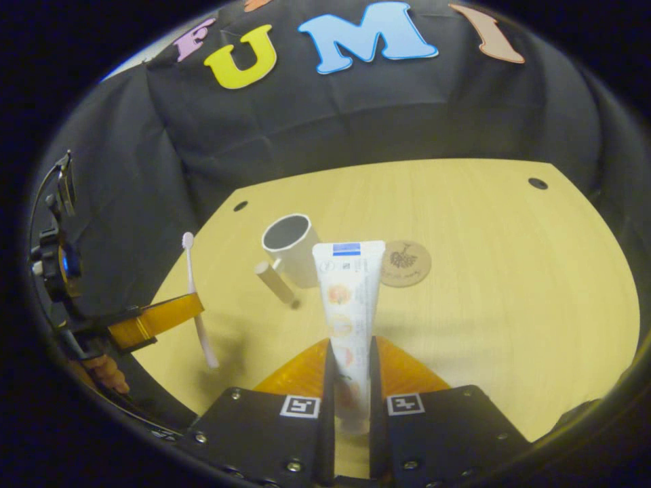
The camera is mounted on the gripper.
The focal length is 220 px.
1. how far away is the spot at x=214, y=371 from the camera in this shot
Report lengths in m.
0.253 m
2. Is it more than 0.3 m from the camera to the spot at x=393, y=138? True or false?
true
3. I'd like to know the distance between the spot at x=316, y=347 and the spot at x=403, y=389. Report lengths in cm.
6.7 cm
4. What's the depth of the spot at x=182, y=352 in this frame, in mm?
302 mm
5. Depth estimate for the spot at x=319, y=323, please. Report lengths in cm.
27.1 cm
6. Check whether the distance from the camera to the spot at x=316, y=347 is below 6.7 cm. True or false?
false
